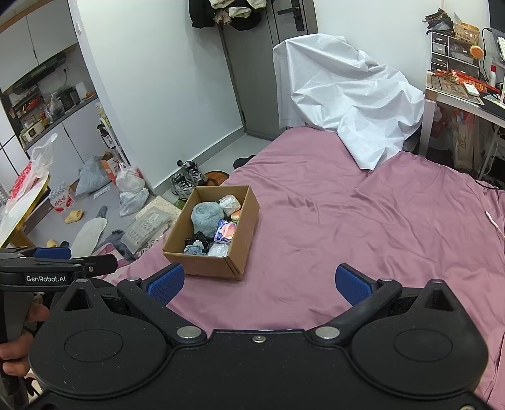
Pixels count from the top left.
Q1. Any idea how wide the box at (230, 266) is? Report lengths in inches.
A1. 6.9 inches

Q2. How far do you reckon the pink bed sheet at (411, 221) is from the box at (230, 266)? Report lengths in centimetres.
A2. 41.3 centimetres

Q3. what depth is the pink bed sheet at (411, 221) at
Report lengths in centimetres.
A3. 46.2 centimetres

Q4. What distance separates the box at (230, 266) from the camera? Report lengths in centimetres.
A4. 43.0 centimetres

